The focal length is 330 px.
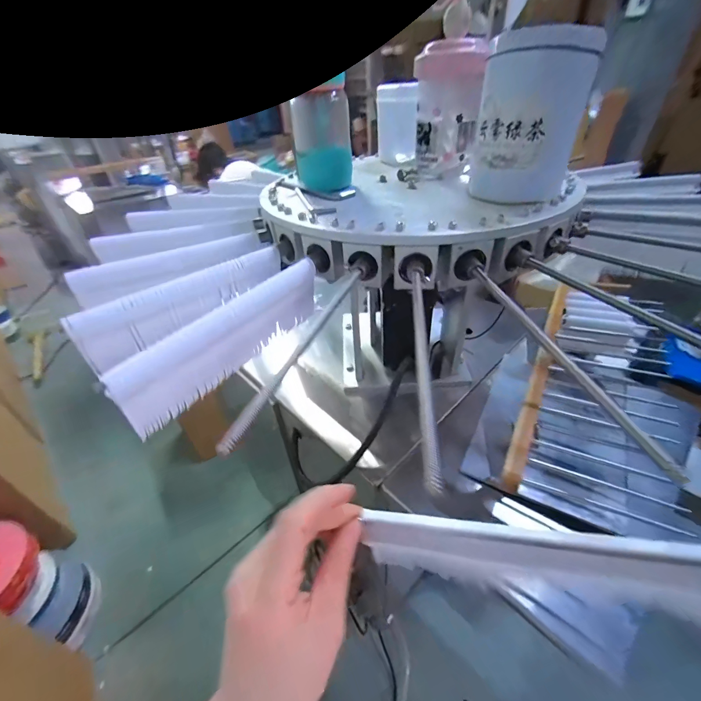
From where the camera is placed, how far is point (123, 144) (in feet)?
6.999

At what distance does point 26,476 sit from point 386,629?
5.036 feet

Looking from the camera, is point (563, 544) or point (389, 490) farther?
point (389, 490)

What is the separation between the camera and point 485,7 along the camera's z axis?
652 millimetres

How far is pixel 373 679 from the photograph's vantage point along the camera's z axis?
101.6cm

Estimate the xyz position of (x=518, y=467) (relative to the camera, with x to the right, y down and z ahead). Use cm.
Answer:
(18.0, 12.5, 35.9)

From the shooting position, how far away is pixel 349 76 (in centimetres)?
87.5

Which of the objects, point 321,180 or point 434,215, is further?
point 321,180

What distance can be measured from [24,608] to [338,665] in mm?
959

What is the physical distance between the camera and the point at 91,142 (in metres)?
1.676

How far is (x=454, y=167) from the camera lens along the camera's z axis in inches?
18.12

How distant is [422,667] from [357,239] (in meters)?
1.312

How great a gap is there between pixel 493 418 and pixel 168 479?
1.488 meters

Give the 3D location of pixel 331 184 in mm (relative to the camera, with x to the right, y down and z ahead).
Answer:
(-25, -217, 439)

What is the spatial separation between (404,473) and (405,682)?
0.969 m

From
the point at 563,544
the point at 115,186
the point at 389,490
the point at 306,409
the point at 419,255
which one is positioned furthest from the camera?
the point at 115,186

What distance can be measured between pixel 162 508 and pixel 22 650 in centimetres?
65.3

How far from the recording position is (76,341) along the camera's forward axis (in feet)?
0.947

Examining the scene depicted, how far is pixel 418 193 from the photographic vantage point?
0.416 meters

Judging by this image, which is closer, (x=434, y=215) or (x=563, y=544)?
(x=563, y=544)

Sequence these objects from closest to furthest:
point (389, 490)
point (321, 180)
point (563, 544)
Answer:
point (563, 544) < point (321, 180) < point (389, 490)

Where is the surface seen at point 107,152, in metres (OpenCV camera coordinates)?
(-1.269, -1.030, 1.746)

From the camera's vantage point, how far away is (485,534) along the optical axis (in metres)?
0.199
